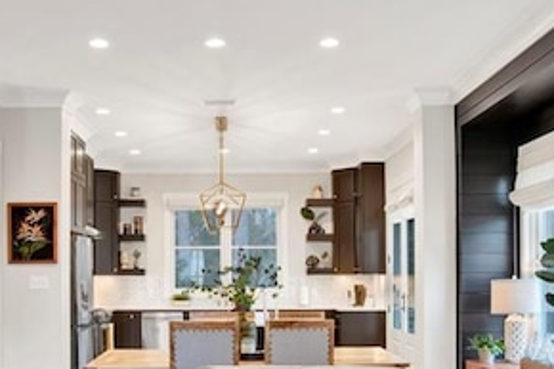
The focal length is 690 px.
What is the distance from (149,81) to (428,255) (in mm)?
2783

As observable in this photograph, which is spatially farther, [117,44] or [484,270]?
[484,270]

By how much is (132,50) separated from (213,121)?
6.96ft

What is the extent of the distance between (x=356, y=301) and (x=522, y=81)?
4.95 m

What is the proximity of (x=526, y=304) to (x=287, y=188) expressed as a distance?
5249 millimetres

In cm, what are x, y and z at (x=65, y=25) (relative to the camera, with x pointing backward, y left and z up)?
(-441, 133, 98)

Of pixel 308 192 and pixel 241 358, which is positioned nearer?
pixel 241 358

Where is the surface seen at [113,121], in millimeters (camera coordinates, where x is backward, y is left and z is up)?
(-6960, 1648, 619)

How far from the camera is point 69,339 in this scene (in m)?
5.81

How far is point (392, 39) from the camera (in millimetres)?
4761

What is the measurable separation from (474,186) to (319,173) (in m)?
3.88

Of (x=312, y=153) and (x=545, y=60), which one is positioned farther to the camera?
(x=312, y=153)

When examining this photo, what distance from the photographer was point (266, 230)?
9760 millimetres

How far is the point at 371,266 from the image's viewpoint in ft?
29.2

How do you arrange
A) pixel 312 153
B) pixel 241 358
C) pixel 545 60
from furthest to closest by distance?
pixel 312 153 → pixel 241 358 → pixel 545 60

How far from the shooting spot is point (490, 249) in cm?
596

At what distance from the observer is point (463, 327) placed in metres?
5.88

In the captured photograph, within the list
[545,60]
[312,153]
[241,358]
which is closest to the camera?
[545,60]

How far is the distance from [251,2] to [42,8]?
1226 mm

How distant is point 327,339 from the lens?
4.71 meters

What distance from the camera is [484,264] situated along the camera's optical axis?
595 cm

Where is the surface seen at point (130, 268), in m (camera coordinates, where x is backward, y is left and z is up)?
(-9.38, 2.04, -1.17)

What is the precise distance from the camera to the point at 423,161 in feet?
20.4
